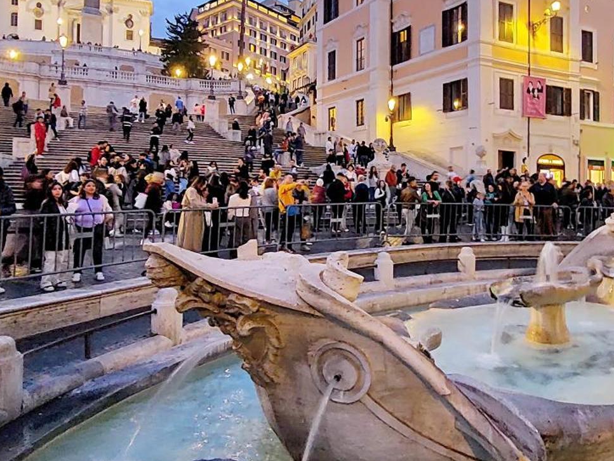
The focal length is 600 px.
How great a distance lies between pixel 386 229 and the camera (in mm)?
15404

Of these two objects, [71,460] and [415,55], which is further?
[415,55]

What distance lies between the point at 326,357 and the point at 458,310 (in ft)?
12.8

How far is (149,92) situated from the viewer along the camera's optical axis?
2011 inches

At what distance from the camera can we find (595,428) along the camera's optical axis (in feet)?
11.6

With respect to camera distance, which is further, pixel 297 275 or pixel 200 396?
pixel 200 396

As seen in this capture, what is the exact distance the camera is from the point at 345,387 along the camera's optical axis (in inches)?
127

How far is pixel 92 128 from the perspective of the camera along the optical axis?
32017mm

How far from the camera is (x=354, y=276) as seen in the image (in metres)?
3.18

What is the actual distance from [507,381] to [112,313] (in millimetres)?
5542

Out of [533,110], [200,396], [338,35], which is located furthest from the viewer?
[338,35]

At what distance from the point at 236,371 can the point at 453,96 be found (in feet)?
80.8

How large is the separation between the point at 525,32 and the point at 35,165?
21.9 m

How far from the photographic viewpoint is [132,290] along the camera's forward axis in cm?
858

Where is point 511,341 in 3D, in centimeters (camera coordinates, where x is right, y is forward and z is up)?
(204, 574, -110)

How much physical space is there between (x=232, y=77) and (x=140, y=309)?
163ft

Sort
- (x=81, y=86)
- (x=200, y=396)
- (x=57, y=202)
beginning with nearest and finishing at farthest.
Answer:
(x=200, y=396) < (x=57, y=202) < (x=81, y=86)

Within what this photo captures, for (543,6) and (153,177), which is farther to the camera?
(543,6)

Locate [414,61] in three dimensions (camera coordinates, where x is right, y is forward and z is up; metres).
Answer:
(5.71, 30.60, 8.87)

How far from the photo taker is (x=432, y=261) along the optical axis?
1324cm

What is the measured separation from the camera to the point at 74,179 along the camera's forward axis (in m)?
14.4

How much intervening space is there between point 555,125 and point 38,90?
1610 inches

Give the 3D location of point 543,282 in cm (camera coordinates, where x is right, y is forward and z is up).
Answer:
(223, 539, -48)
